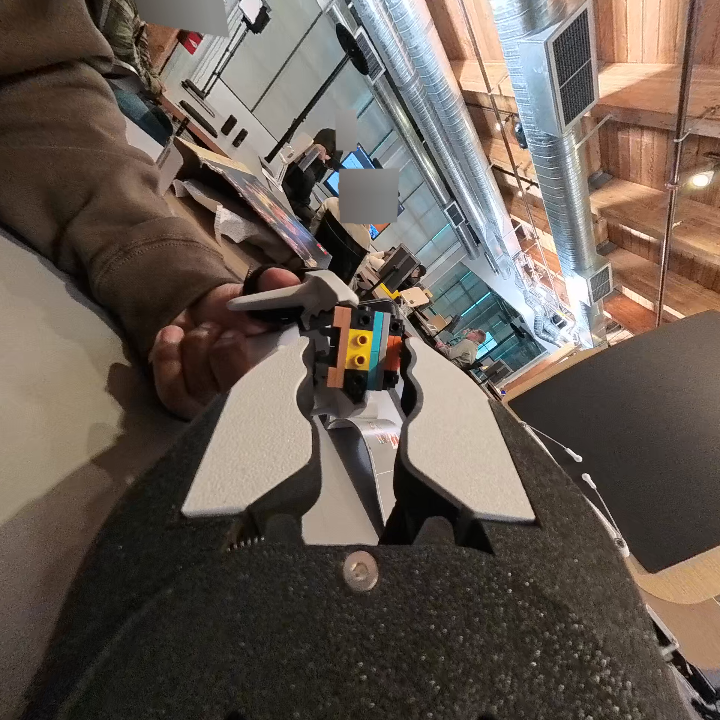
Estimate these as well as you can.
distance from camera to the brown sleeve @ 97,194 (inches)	8.8
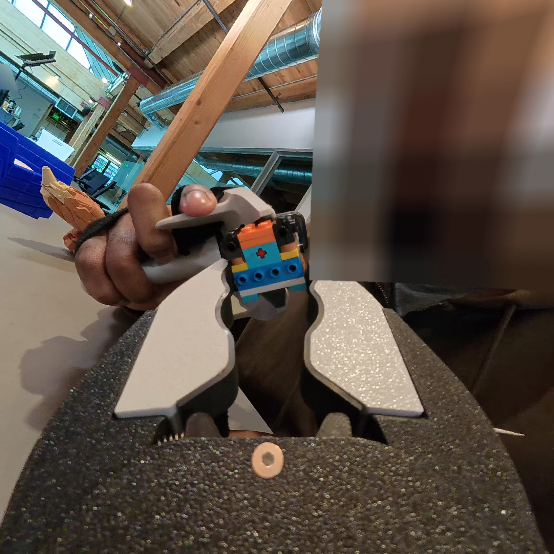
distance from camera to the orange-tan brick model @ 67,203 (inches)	14.4
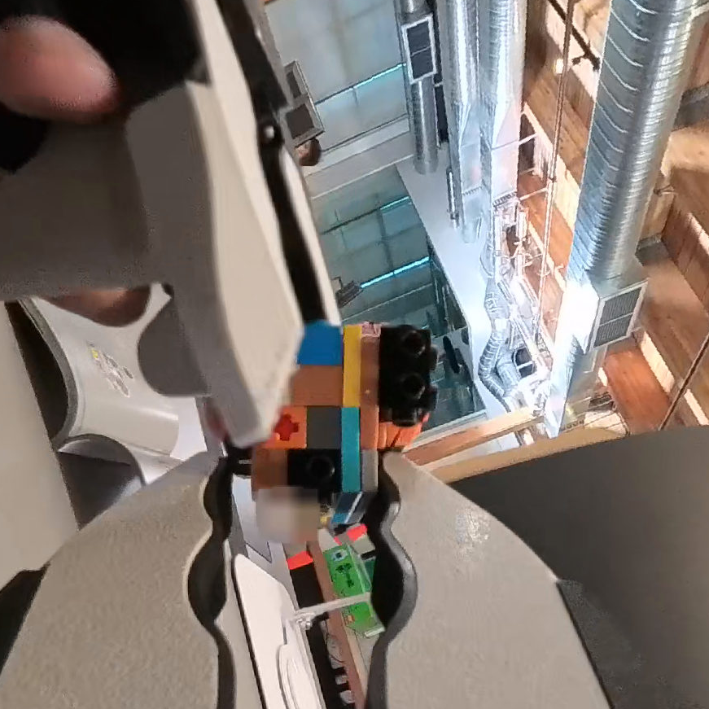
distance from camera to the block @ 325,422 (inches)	4.7
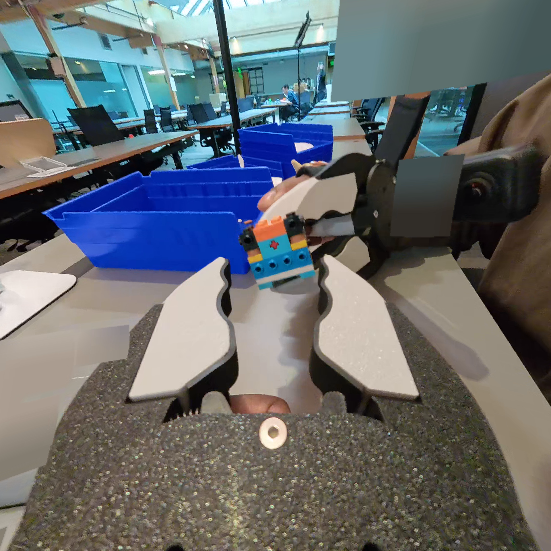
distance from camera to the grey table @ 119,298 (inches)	12.8
